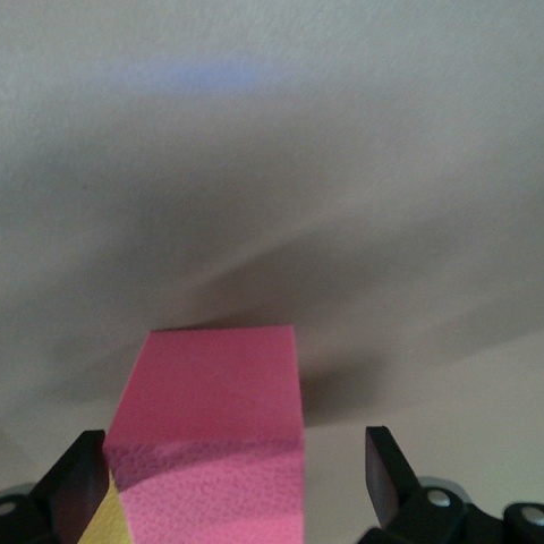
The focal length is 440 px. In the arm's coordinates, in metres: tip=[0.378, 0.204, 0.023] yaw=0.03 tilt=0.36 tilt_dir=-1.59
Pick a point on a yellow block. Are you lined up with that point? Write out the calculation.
Yellow block: pixel (111, 516)
Going straight down, the gripper lands at: (237, 433)
Offset right in the image ≈ -0.055 m
Offset up in the image ≈ -0.046 m
Image right, in the arm's axes = (cos(yaw), sin(yaw)) = (cos(0.03), sin(0.03)) = (1.000, 0.030)
Image up, in the arm's axes = (-sin(yaw), cos(yaw)) = (-0.030, 1.000)
Move = offset right * image right + offset up * image up = -0.055 * (1.000, 0.030) + (-0.046) * (-0.030, 1.000) = (-0.054, -0.048) m
Target = tip + move = (0.378, 0.204) + (-0.054, -0.048) = (0.324, 0.156) m
Distance to move = sqrt((-0.054)^2 + (-0.048)^2) = 0.072 m
Lined up (within 0.02 m)? 0.072 >= 0.02, so no
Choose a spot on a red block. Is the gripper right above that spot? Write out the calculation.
Red block: pixel (213, 409)
Going straight down, the gripper lands at: (237, 433)
Offset right in the image ≈ -0.006 m
Offset up in the image ≈ 0.027 m
Image right, in the arm's axes = (cos(yaw), sin(yaw)) = (cos(0.03), sin(0.03)) = (1.000, 0.030)
Image up, in the arm's axes = (-sin(yaw), cos(yaw)) = (-0.030, 1.000)
Move = offset right * image right + offset up * image up = -0.006 * (1.000, 0.030) + 0.027 * (-0.030, 1.000) = (-0.007, 0.027) m
Target = tip + move = (0.378, 0.204) + (-0.007, 0.027) = (0.371, 0.231) m
Distance to move = sqrt((-0.007)^2 + 0.027^2) = 0.028 m
Lined up (within 0.02 m)? 0.028 >= 0.02, so no
